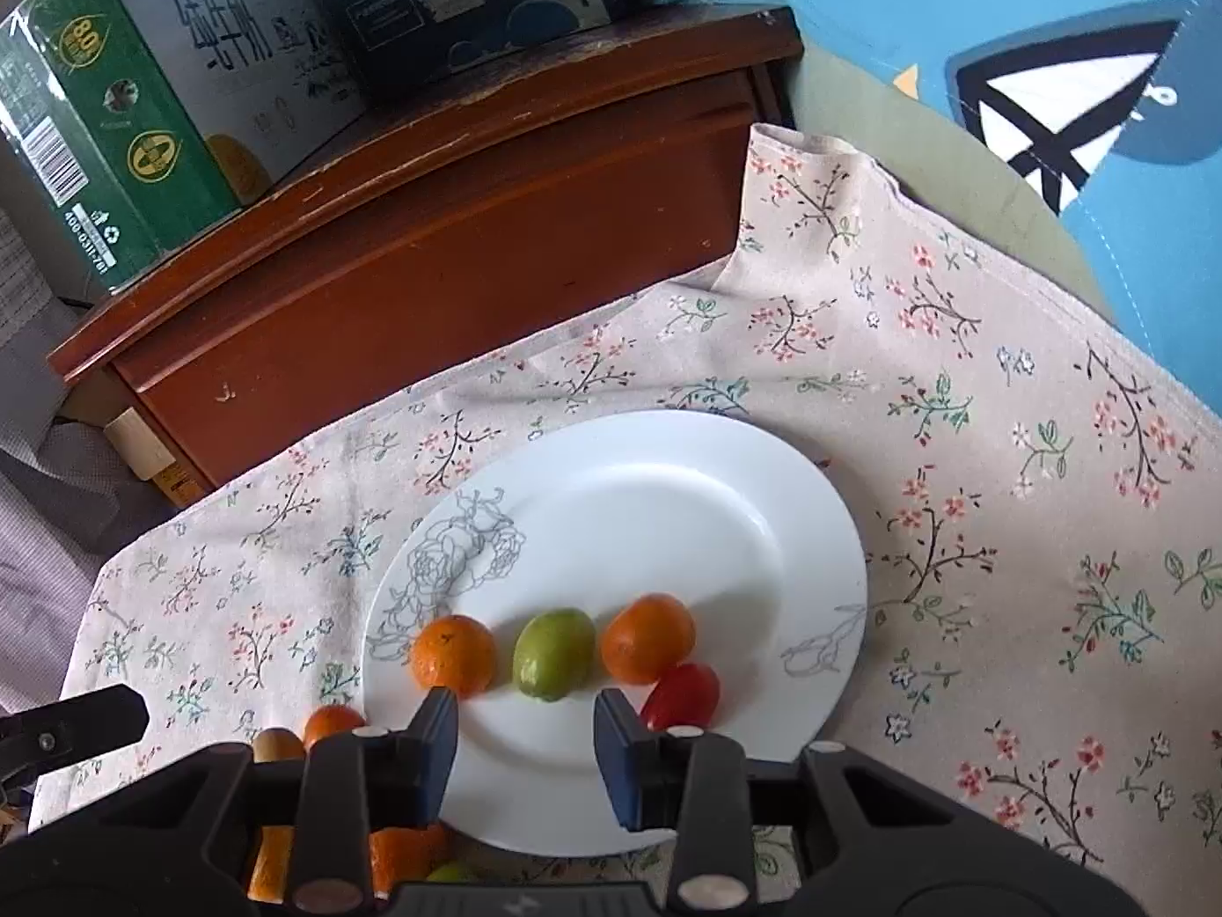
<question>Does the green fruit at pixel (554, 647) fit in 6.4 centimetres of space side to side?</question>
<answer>yes</answer>
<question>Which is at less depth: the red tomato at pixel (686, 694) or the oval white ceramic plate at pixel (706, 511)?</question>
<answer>the red tomato</answer>
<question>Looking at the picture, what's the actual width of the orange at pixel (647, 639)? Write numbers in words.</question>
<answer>three centimetres</answer>
